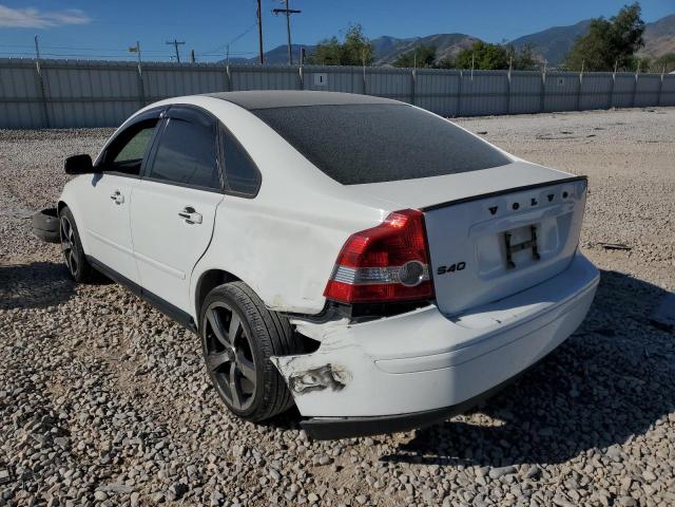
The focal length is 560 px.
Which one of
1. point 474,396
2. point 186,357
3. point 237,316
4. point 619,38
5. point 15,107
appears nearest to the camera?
point 474,396

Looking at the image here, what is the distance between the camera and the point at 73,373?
3326 mm

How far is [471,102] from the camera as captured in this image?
110 feet

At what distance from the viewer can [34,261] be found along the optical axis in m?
5.44

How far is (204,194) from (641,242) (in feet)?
15.5

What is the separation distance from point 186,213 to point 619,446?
7.92 ft

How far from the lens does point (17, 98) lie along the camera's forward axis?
2097cm

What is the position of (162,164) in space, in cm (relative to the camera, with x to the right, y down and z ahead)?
(-105, -53, 337)

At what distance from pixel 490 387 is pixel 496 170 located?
111cm

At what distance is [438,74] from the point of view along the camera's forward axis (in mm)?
31812

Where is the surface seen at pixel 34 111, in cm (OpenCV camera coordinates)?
(-1156, -541, 2139)

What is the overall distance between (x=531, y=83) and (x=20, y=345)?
36.6 metres

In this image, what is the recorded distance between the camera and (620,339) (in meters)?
3.59

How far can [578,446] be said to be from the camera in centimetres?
262

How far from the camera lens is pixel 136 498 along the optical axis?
2.33 metres

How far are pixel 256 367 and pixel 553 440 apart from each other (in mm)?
1440

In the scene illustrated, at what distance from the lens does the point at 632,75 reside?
3934 centimetres

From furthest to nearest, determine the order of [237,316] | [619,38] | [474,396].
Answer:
1. [619,38]
2. [237,316]
3. [474,396]

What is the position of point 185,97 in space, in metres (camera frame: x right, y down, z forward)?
(-0.93, -0.95, 3.41)

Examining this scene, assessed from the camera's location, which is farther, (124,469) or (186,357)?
(186,357)

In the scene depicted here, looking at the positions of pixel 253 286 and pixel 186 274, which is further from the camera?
pixel 186 274

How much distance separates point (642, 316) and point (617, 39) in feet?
210

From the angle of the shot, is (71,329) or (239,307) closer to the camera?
(239,307)
